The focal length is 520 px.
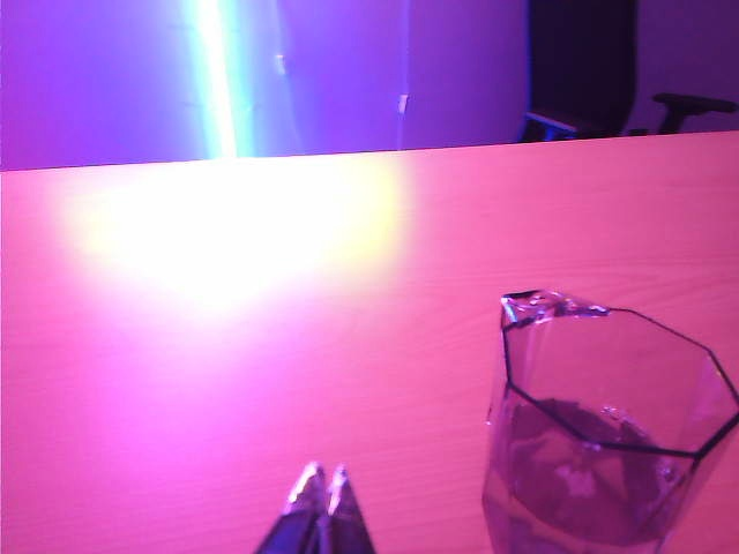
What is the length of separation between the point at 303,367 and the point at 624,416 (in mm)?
190

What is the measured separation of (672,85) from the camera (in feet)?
7.039

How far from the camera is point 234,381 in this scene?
0.328 m

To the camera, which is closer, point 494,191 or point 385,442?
point 385,442

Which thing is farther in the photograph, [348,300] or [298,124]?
[298,124]

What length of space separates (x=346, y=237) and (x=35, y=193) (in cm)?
36.2

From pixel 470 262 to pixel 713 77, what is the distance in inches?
90.11

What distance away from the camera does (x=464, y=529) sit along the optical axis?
0.804 ft

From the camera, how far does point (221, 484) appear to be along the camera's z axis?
26.4 centimetres

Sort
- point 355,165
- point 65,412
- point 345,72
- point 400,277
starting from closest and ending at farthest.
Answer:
point 65,412, point 400,277, point 355,165, point 345,72

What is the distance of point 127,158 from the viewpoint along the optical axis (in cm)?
176.7

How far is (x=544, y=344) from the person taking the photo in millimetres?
229

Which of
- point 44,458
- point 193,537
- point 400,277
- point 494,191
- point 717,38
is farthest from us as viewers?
point 717,38

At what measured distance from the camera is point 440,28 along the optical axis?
1.769m

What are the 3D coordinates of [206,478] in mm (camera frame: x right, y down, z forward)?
(-88, 101, 267)

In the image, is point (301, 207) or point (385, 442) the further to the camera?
point (301, 207)

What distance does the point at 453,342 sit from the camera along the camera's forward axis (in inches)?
14.38

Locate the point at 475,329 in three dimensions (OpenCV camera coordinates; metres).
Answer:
(0.069, 0.037, 0.379)

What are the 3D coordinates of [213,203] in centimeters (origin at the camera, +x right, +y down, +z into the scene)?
(-17.9, -8.1, 56.6)

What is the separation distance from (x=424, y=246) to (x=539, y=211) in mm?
156

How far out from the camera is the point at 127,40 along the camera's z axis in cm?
158.8

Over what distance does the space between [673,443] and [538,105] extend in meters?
1.519

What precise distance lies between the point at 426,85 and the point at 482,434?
1740mm
